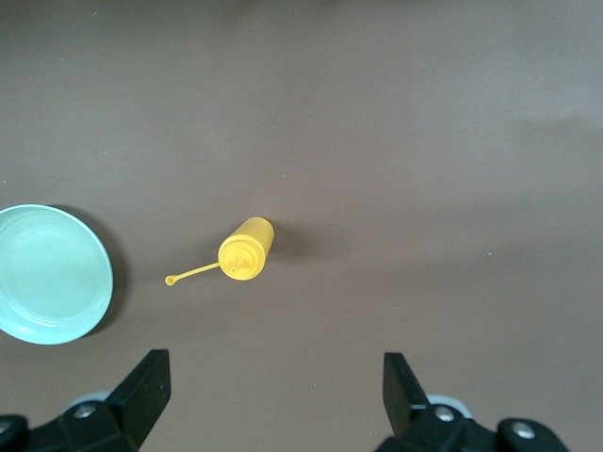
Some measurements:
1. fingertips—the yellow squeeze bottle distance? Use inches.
8.0
